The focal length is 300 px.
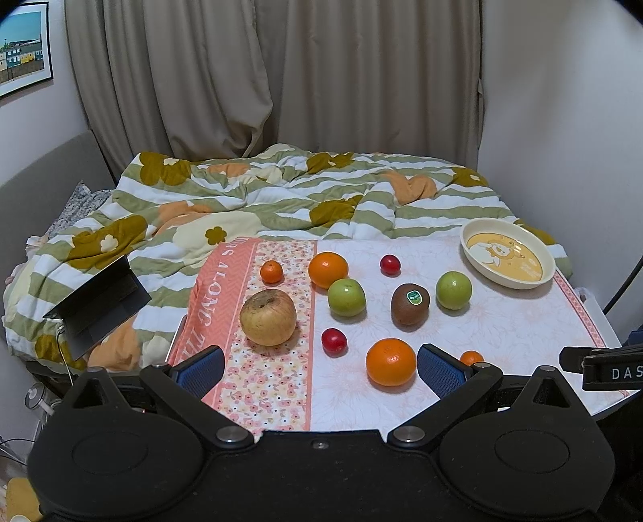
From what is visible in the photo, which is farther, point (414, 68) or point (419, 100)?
point (419, 100)

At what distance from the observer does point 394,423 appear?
0.966 ft

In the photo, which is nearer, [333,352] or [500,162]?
[333,352]

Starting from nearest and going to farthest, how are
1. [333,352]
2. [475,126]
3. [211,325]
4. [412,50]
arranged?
[333,352] → [211,325] → [412,50] → [475,126]

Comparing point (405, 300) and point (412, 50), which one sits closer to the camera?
point (405, 300)

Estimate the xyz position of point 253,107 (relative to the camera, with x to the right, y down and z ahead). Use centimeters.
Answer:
(-31.9, -81.5, 122.2)

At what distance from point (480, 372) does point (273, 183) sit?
3.910ft

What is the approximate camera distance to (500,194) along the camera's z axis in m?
1.24

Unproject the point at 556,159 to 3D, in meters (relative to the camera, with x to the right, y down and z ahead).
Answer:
(0.876, -0.451, 0.794)

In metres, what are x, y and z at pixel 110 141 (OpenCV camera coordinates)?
(-1.171, -0.768, 1.233)

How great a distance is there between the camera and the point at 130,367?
635 millimetres

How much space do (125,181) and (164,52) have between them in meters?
0.69

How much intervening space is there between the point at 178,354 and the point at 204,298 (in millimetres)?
124

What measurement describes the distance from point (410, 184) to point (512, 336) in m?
0.85

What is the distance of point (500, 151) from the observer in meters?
1.16

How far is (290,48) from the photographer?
110.3cm

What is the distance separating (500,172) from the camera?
1199mm

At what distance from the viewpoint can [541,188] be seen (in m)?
0.93

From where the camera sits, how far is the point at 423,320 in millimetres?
401

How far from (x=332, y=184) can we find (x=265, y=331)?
0.88m

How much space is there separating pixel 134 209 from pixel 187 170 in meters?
0.27

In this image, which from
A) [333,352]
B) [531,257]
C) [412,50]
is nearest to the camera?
[333,352]

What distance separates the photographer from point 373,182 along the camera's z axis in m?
1.12
